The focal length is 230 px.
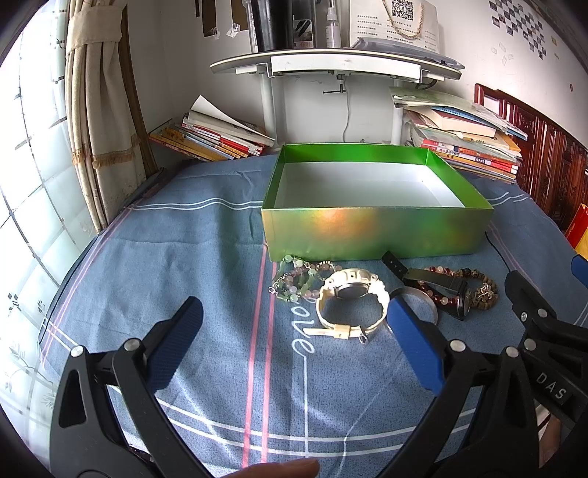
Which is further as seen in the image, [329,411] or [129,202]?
[129,202]

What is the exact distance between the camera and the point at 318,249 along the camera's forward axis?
0.237 m

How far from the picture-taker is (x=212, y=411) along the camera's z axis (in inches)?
5.10

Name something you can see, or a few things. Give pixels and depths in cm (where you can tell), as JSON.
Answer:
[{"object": "black-strapped wristwatch", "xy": [437, 283], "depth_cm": 18.2}, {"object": "brown wooden bead bracelet", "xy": [485, 289]}, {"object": "blue checked cloth", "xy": [206, 279], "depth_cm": 24.0}, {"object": "thin silver metal bangle", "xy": [424, 296]}, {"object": "cream-coloured plastic wristwatch", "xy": [351, 302], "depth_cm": 20.9}]

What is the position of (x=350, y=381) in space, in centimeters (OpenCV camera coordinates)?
(4.5, 11.7, 14.8)

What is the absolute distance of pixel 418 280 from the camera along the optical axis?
0.201m

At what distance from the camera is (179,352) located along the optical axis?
0.248ft

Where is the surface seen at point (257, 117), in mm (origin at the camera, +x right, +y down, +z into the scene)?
(-104, -332, 578)

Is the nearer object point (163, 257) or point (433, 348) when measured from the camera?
point (433, 348)

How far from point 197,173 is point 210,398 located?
0.466m

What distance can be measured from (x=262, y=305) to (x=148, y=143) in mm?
490

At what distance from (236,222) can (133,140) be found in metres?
0.327

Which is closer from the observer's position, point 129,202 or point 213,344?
point 213,344

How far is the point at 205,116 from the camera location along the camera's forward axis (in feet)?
1.394

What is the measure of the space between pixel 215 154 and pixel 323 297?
1.480 ft

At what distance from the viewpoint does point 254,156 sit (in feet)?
1.619

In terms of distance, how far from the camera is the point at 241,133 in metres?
0.465

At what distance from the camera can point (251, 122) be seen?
23.08 inches
